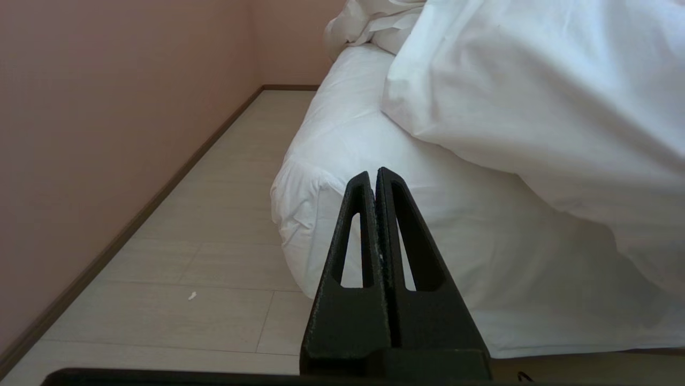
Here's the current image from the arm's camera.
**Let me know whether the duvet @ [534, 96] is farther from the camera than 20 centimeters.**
Yes.

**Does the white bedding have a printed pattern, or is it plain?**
The white bedding is plain, with only folds and creases showing.

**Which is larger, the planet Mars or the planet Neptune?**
Neptune is much larger than Mars.

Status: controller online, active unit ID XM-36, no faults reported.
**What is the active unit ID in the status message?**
The active unit ID is XM-36.

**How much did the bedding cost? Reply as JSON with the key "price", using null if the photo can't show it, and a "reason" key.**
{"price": null, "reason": "The photo does not show what the bedding cost."}

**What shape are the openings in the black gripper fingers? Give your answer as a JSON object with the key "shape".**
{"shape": "long and narrow, tapering towards the fingertips"}

